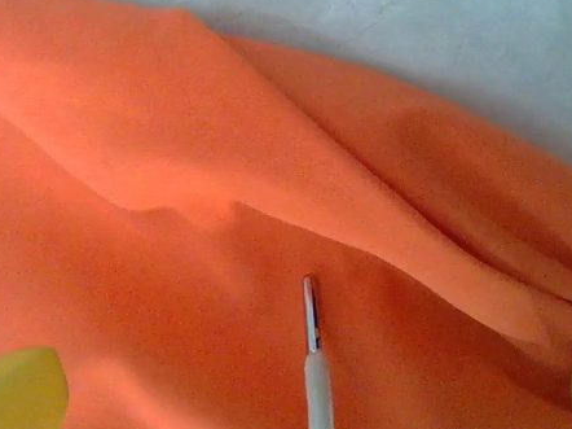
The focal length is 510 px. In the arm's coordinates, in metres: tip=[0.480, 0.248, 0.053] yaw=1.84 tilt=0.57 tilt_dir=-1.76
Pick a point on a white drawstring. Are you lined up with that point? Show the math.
White drawstring: pixel (315, 386)
Going straight down, the gripper lands at: (364, 323)
Offset right in the picture ≈ -0.005 m
Offset up in the picture ≈ -0.011 m
Picture right, in the arm's axes = (cos(yaw), sin(yaw)) = (cos(1.84), sin(1.84)) = (-0.266, 0.964)
Picture up, in the arm's axes = (-sin(yaw), cos(yaw)) = (-0.964, -0.266)
Move = offset right × picture right + offset up × picture up = -0.005 × (-0.266, 0.964) + (-0.011) × (-0.964, -0.266) = (0.012, -0.002) m
Target = tip + move = (0.480, 0.248) + (0.012, -0.002) = (0.492, 0.246) m
Length of the move = √(0.012² + (-0.002)²) = 0.012 m
Lined up (within 0.02 m)? 0.012 < 0.02, so yes
